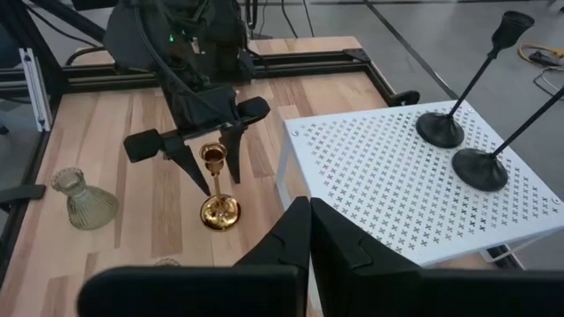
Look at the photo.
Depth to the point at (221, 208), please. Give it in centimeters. about 46.7 cm
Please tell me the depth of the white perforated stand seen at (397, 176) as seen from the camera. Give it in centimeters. about 36.6 cm
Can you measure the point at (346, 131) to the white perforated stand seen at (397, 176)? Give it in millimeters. about 93 mm
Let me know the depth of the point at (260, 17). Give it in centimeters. about 268.0 cm
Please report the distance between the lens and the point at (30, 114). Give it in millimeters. about 584 mm
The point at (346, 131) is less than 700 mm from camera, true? yes
